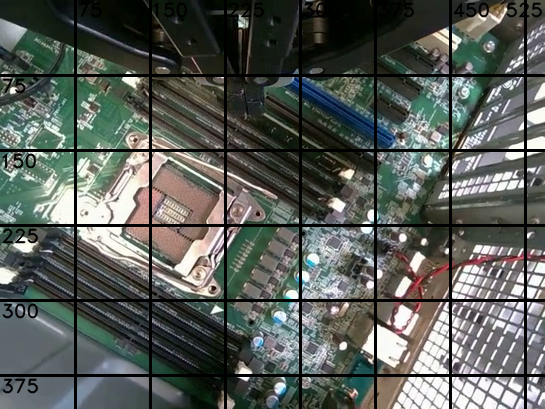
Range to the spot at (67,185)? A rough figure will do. around 8 inches
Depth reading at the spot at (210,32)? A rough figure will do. around 3 inches
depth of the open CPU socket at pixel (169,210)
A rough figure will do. around 8 inches
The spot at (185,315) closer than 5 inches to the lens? nope
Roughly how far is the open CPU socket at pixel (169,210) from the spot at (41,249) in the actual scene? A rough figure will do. around 3 inches
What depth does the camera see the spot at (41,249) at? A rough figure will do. around 8 inches
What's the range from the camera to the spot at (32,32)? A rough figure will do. around 8 inches
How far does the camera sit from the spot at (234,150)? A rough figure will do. around 9 inches
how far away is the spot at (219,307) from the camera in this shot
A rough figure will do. around 8 inches
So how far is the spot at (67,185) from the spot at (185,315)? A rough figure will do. around 4 inches
